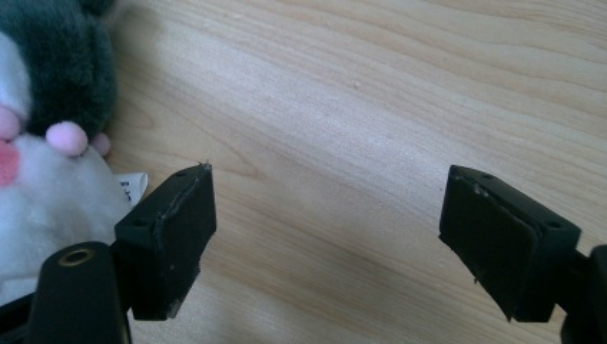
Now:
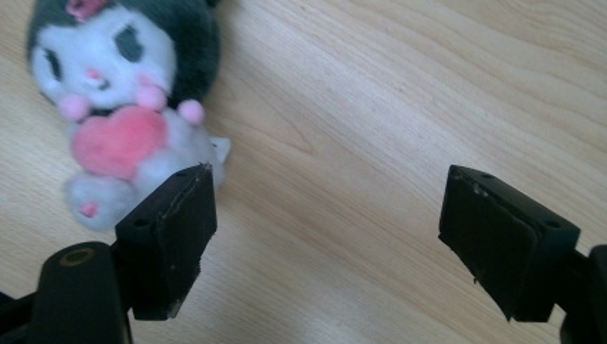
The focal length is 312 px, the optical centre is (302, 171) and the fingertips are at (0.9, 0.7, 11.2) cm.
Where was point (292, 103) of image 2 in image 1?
[225, 121]
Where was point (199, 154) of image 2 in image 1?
[80, 191]
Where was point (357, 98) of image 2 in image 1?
[303, 103]
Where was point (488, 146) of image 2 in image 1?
[476, 136]
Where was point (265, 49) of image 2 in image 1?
[186, 65]
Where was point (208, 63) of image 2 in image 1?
[83, 73]
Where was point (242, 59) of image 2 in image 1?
[160, 80]
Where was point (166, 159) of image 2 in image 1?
[11, 200]
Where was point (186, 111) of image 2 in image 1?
[55, 135]
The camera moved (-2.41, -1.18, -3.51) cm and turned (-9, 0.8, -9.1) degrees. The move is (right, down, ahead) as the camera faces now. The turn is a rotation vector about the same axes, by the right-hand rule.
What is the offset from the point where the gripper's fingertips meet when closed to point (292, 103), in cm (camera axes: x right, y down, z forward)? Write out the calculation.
In image 1: (225, 121)
Lens distortion: small
Without the rotation = (225, 121) rotated by (9, -0.8, 9.1) degrees = (230, 56)
Disparity in x = 230 - 292 = -62 px
Pixels from centre = 230 - 302 = -72 px
Depth = (focal length * move right - pixels from centre * move ahead) / disparity = (312 * (-2.41) - (-72) * (-3.51)) / (-62) = (-751.92 - 252.72) / (-62) = -1004.64 / (-62) = 16.2 cm
Right of the camera = (x - centre x) * depth / focal length = (292 - 302) * 16.2 / 312 = -0.5 cm
Down from the camera = (y - centre y) * depth / focal length = (103 - 171) * 16.2 / 312 = -3.5 cm
From the fingertips = (right, down, depth) - fingertips = (-0.5, -3.5, 16.2) - (0.9, 0.7, 11.2) = (-1.4, -4.2, 5.0) cm
Is that point where the fingertips would close? no
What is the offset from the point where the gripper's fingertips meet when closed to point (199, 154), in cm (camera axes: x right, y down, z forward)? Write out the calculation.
In image 1: (80, 191)
Lens distortion: small
Without the rotation = (80, 191) rotated by (9, -0.8, 9.1) degrees = (74, 105)
Disparity in x = 74 - 199 = -125 px
Pixels from centre = 74 - 302 = -228 px
Depth = (focal length * move right - pixels from centre * move ahead) / disparity = (312 * (-2.41) - (-228) * (-3.51)) / (-125) = (-751.92 - 800.28) / (-125) = -1552.2 / (-125) = 12.4 cm
Right of the camera = (x - centre x) * depth / focal length = (199 - 302) * 12.4 / 312 = -4.1 cm
Down from the camera = (y - centre y) * depth / focal length = (154 - 171) * 12.4 / 312 = -0.7 cm
From the fingertips = (right, down, depth) - fingertips = (-4.1, -0.7, 12.4) - (0.9, 0.7, 11.2) = (-5.0, -1.4, 1.2) cm
Is that point where the fingertips would close? no
